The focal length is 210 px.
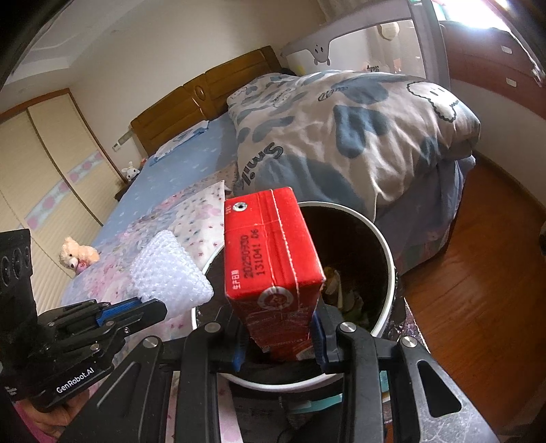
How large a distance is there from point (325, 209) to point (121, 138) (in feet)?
9.162

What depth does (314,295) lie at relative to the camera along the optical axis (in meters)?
0.069

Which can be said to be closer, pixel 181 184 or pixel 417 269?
pixel 417 269

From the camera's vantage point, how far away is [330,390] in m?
0.152

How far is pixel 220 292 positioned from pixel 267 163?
28.7 cm

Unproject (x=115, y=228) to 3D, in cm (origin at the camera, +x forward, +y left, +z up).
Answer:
(89.6, 88.2, 2.9)

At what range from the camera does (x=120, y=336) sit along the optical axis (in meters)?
0.099

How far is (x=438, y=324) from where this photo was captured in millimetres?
529

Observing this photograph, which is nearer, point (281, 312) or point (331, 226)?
point (281, 312)

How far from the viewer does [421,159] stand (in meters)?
0.289

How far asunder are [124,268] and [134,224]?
1.486 feet

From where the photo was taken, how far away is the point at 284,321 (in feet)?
0.270

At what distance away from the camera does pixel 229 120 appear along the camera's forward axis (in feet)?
4.936

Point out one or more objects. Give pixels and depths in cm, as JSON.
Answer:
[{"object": "red carton", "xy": [269, 259], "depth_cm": 6.7}]

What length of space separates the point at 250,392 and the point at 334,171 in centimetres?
32.6

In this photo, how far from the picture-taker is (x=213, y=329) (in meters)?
0.076

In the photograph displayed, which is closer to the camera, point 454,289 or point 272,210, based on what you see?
point 272,210

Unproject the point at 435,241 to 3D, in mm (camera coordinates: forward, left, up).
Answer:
(524, -493, -22)
